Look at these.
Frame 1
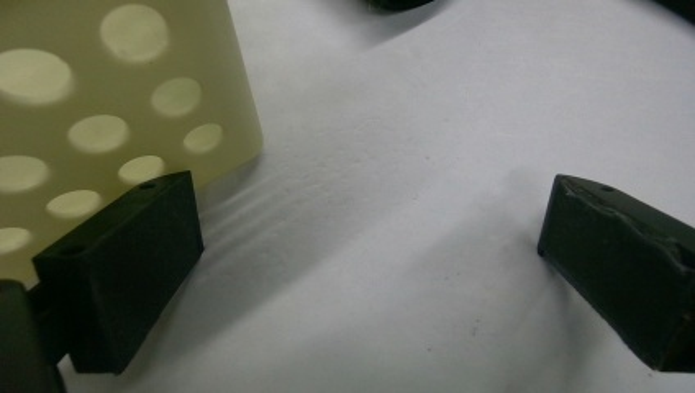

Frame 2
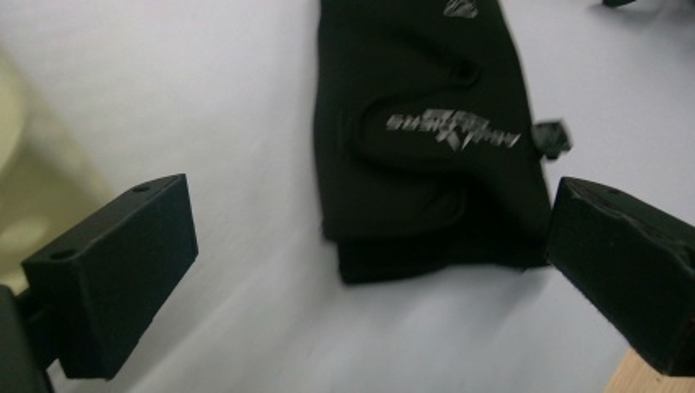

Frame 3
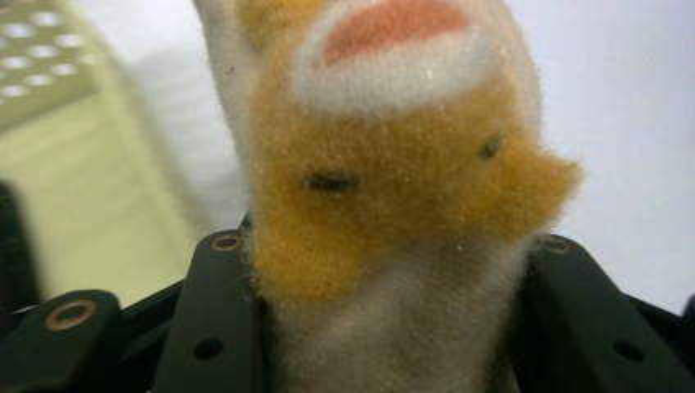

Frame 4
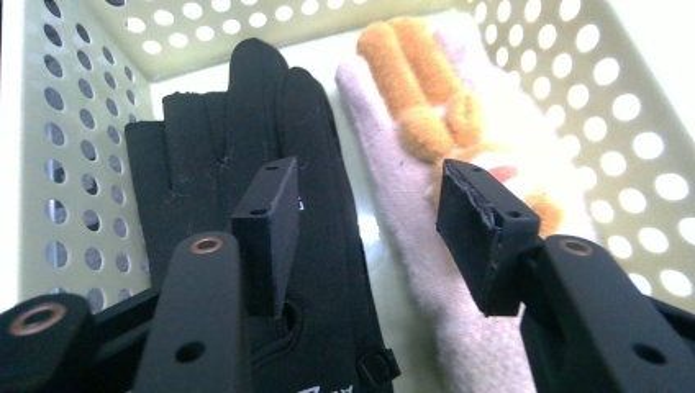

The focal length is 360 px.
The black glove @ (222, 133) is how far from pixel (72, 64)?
6.3 cm

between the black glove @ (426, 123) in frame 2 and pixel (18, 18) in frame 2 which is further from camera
pixel (18, 18) in frame 2

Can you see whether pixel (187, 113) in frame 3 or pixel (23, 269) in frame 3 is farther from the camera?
pixel (187, 113) in frame 3

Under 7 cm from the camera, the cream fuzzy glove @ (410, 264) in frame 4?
no

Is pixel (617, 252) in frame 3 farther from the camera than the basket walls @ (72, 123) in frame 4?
yes

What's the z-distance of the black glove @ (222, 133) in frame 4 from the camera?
16.3 cm

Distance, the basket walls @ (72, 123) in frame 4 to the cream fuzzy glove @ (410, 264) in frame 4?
14.4 cm

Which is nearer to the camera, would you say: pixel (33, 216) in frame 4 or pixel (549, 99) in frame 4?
pixel (33, 216) in frame 4

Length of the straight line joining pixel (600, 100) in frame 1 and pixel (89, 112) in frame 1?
14.3 cm

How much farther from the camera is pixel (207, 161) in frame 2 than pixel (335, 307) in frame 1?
7.0 cm

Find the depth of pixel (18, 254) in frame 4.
10.3 cm

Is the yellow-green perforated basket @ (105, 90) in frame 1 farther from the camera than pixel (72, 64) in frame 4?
no

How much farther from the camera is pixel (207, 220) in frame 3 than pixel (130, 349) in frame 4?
15.1 cm

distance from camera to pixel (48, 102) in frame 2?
16.6 cm

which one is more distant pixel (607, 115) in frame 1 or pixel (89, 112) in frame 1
pixel (607, 115) in frame 1

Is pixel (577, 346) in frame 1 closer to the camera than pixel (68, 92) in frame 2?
yes

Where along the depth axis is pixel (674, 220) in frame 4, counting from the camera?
11.5 cm

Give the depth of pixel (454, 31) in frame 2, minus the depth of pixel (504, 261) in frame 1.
6.4 cm

